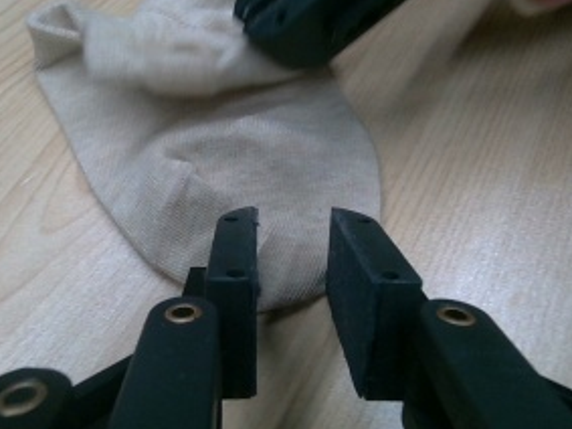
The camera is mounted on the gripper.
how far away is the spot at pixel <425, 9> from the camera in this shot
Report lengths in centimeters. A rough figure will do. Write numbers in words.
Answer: seventeen centimetres
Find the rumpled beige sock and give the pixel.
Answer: <225, 150>
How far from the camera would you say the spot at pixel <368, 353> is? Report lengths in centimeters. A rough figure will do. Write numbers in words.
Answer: seven centimetres
